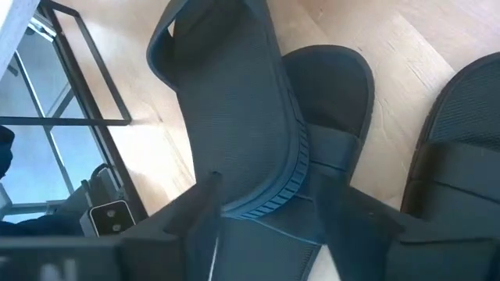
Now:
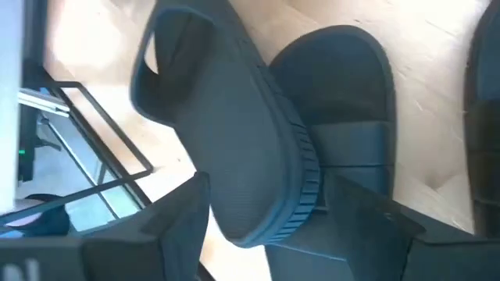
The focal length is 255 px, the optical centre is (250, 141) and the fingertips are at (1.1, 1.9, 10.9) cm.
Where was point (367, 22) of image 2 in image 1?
[368, 53]
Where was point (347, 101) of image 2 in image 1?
[331, 112]
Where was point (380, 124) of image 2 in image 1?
[353, 138]
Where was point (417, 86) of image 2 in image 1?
[388, 118]
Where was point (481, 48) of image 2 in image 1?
[442, 105]
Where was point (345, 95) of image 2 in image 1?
[332, 106]
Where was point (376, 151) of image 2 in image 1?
[343, 158]
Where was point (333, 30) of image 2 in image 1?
[339, 50]
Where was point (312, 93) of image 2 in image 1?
[305, 96]
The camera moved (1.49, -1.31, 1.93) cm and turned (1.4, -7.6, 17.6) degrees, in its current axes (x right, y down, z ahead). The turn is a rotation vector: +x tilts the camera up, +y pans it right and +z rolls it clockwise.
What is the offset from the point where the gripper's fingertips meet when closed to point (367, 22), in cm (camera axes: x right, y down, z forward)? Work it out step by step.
Match in image 1: (368, 53)
Lens distortion: small
With the camera's turn undone = (368, 53) rotated by (-1.4, 7.6, -17.6) degrees = (376, 16)
Disparity in x = 376 - 367 = 9 px, too small to triangulate
Depth ≈ 16.5 cm
Right of the camera ≈ 7.7 cm
Down from the camera ≈ -7.8 cm
Offset = (right, down, depth) - fingertips = (7.7, -7.8, 16.5) - (1.1, 1.9, 10.9) = (6.6, -9.7, 5.6) cm
Between the fingers? no
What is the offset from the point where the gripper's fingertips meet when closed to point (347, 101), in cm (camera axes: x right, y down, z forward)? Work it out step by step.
Match in image 1: (331, 112)
Lens distortion: small
With the camera's turn undone = (331, 112) rotated by (-1.4, 7.6, -17.6) degrees = (357, 87)
Disparity in y = 87 - 101 = -14 px
Pixels from centre = 87 - 141 = -54 px
Depth = (focal length · move down - pixels from centre · move ahead) / disparity = (255 · (-1.31) - (-54) · 1.93) / (-14) = (-334.05 - (-104.22)) / (-14) = -229.83 / (-14) = 16.4 cm
Right of the camera = (x - centre x) · depth / focal length = (347 - 250) · 16.4 / 255 = 6.2 cm
Down from the camera = (y - centre y) · depth / focal length = (101 - 141) · 16.4 / 255 = -2.6 cm
Offset = (right, down, depth) - fingertips = (6.2, -2.6, 16.4) - (1.1, 1.9, 10.9) = (5.1, -4.5, 5.5) cm
Between the fingers? no
